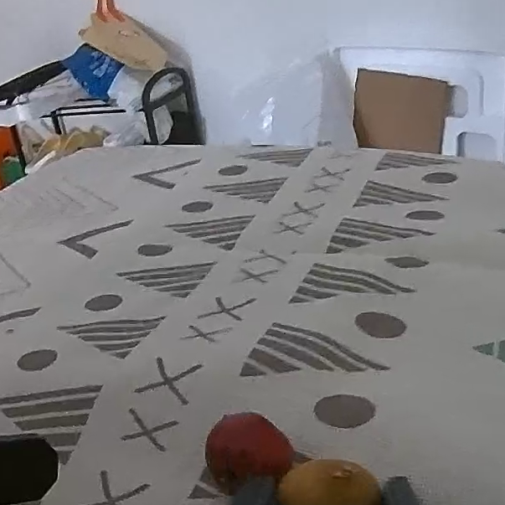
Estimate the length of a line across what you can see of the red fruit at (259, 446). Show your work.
Actual size ≈ 2.5 cm
Endpoints: (205, 456), (289, 441)
Size in the image = √((289 − 205)² + (456 − 441)²) = 85 px
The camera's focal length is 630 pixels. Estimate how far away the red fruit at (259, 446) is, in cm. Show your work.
Depth = focal length × actual size ÷ size in the image = 630 × 2.5 ÷ 85 = 18.5 cm
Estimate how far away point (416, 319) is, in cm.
23.2
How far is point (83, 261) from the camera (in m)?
0.298
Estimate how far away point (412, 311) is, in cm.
23.6
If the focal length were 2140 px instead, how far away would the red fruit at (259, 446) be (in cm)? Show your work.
Depth = focal length × actual size ÷ size in the image = 2140 × 2.5 ÷ 85 = 62.9 cm
